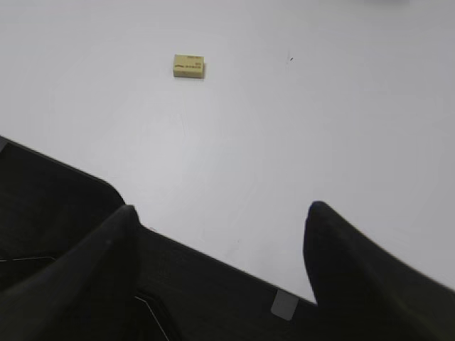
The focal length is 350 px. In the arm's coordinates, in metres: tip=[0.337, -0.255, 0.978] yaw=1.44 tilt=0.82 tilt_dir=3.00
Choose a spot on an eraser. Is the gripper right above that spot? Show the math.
Eraser: at (187, 65)
Where the gripper would land: (217, 295)
Error right in the picture ≈ -0.032 m
Error up in the picture ≈ 0.208 m
Picture right, in the arm's axes = (cos(yaw), sin(yaw)) = (cos(1.44), sin(1.44)) = (0.130, 0.991)
Picture up, in the arm's axes = (-sin(yaw), cos(yaw)) = (-0.991, 0.130)
Move = error right * picture right + error up * picture up = -0.032 * (0.130, 0.991) + 0.208 * (-0.991, 0.130) = (-0.210, -0.005) m
Target = tip + move = (0.337, -0.255) + (-0.210, -0.005) = (0.127, -0.260) m
Length of the move = sqrt((-0.210)^2 + (-0.005)^2) = 0.210 m
Lined up (within 0.02 m)? 0.210 >= 0.02, so no
